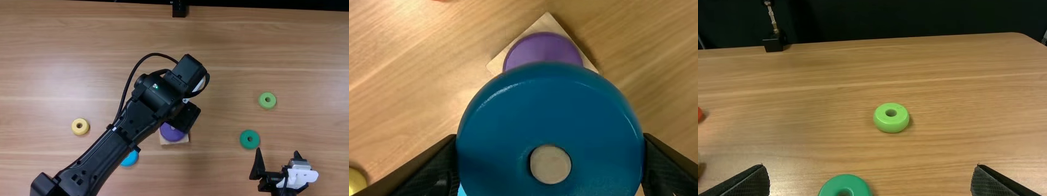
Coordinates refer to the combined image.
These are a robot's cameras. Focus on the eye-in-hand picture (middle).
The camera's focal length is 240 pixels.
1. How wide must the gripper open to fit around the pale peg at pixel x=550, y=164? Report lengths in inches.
Roughly 0.6 in.
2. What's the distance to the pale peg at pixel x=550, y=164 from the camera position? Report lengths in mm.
Roughly 82 mm.
